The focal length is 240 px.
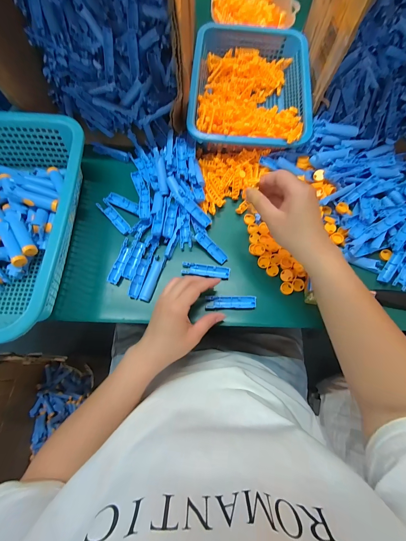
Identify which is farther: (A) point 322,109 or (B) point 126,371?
(A) point 322,109

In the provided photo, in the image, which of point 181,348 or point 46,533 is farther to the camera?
point 181,348

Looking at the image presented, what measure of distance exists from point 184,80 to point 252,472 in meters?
0.518

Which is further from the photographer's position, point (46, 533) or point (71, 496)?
point (71, 496)

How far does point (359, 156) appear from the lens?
17.60 inches

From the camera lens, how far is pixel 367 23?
0.415 m

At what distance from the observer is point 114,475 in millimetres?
236

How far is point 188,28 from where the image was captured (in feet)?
1.306

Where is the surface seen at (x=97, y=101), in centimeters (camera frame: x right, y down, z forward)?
(-18.8, -30.1, 42.9)

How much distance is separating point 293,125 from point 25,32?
18.65 inches

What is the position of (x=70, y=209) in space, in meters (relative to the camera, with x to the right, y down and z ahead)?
(-0.187, -0.086, 0.339)

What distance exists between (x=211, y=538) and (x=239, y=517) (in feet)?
0.080

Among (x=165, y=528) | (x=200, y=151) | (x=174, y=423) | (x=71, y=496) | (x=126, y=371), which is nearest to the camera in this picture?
(x=165, y=528)

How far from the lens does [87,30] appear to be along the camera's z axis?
16.29 inches

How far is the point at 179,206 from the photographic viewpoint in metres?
0.418

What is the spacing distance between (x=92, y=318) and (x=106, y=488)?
0.212 m

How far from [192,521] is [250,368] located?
0.245 meters

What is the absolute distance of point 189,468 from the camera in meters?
0.231

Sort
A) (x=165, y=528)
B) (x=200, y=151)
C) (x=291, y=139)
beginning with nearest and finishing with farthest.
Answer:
1. (x=165, y=528)
2. (x=291, y=139)
3. (x=200, y=151)

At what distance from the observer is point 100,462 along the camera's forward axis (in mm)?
255

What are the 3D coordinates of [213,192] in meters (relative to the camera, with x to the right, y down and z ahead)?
(0.019, -0.138, 0.428)

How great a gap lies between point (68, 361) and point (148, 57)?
742 mm

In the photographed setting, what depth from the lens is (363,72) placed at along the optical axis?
1.449 ft
